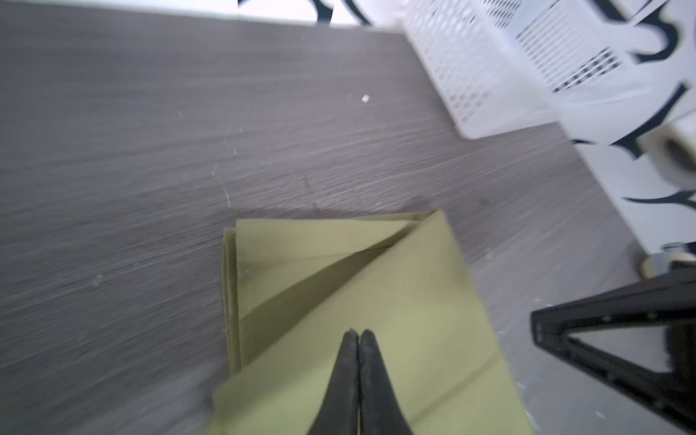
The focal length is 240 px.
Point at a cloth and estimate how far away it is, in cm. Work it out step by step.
Pixel: (317, 278)
Opposite edges: (225, 323), (488, 323)
Size in the image = 488 - 225 = 263 px
True size ~ 21.2 cm
Depth = focal length * true size / size in the image = 240 * 21.2 / 263 = 19.3 cm
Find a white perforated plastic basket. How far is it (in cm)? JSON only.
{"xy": [523, 46], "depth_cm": 48.0}
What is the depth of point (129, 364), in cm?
13.4
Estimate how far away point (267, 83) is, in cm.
23.8
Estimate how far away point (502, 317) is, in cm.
23.8
